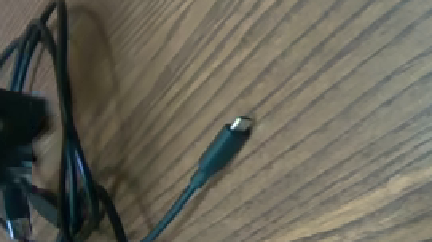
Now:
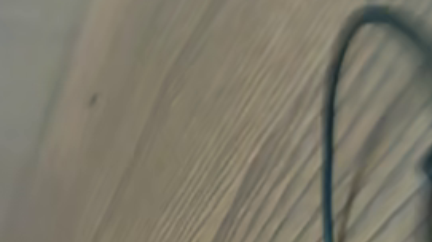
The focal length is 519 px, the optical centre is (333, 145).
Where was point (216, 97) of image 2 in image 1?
out of view
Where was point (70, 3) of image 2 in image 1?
out of view
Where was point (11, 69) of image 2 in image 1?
out of view
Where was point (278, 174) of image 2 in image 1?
out of view
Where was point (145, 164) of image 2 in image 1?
out of view
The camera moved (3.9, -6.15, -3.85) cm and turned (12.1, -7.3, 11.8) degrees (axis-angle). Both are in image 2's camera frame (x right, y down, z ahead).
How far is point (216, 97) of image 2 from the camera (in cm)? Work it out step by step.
In image 1: out of view, so can't triangulate
Estimated depth ~ 28.6 cm
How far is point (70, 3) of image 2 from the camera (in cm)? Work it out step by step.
In image 1: out of view, so can't triangulate
Estimated depth ~ 43.1 cm
